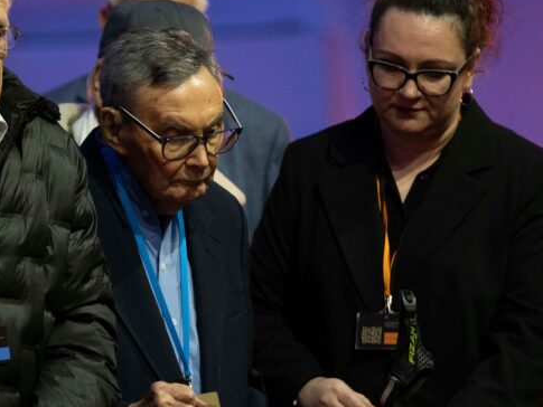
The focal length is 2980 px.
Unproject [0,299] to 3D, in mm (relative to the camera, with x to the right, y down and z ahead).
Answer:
(-479, 169, 5250)

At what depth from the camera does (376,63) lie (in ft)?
19.7

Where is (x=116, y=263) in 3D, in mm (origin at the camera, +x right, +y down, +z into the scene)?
(-296, 115, 5700)

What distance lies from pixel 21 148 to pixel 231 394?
65 centimetres

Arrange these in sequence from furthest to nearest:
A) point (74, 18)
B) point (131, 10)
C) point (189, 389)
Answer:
point (74, 18) → point (131, 10) → point (189, 389)

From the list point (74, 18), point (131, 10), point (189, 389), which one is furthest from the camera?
point (74, 18)

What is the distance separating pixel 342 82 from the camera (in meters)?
16.7

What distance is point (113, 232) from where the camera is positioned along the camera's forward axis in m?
5.73

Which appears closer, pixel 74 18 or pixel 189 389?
pixel 189 389

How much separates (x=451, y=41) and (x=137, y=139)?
72 cm

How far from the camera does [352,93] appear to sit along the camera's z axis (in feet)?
55.1

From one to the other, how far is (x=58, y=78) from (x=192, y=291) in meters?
10.6

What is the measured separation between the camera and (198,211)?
19.3 feet

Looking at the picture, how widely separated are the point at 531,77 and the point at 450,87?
10972mm

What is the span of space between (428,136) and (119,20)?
28.2 inches

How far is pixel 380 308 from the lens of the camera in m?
5.97

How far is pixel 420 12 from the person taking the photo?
5963 mm

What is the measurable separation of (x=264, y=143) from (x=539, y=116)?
966cm

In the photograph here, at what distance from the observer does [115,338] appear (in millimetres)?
5608

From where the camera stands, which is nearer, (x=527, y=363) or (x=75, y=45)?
(x=527, y=363)

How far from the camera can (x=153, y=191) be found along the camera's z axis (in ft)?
18.6

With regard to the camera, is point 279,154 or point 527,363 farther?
point 279,154

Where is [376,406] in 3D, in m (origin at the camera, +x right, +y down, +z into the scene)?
(0.21, 0.40, 5.86)
